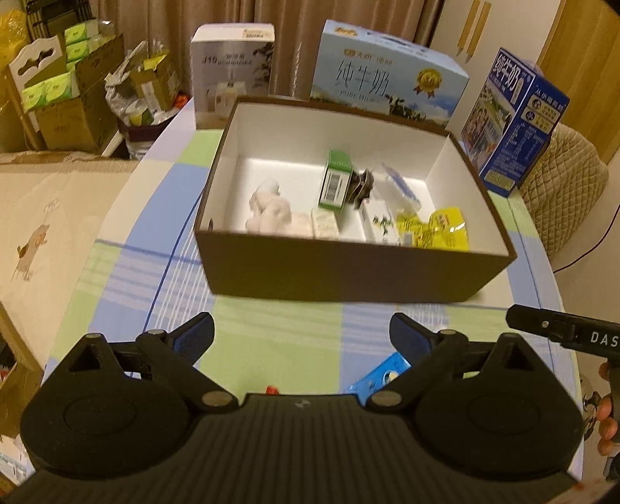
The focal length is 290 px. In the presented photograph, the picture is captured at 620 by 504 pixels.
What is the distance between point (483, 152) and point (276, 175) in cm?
43.8

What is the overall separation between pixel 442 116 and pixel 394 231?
11.04 inches

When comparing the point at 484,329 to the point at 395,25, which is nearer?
the point at 484,329

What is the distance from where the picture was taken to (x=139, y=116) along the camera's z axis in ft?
2.656

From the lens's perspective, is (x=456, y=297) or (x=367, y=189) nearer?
(x=456, y=297)

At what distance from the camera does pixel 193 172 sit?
42.2cm

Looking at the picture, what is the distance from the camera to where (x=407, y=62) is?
39.3 cm

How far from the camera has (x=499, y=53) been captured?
43.1 centimetres

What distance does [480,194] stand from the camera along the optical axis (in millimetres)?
331

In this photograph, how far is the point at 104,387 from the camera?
54 millimetres

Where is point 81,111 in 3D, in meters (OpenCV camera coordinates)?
(-0.755, -0.461, 0.693)

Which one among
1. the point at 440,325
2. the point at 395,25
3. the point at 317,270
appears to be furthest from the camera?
the point at 395,25

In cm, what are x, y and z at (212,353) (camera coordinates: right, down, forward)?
(-9.3, 11.2, 27.7)

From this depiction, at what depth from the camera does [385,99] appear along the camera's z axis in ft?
1.503

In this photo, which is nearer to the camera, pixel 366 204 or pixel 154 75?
pixel 366 204

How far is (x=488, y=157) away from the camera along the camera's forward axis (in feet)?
1.568

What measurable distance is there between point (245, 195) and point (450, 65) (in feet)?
1.438

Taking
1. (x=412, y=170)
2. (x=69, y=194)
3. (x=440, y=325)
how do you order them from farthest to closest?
(x=69, y=194), (x=412, y=170), (x=440, y=325)

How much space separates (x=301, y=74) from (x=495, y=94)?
3.496 feet

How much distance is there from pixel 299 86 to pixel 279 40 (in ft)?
0.894

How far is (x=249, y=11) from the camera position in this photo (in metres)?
0.981

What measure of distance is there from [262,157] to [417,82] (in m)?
0.303

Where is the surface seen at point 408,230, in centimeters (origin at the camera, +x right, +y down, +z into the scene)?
(15.6, -2.3, 40.4)
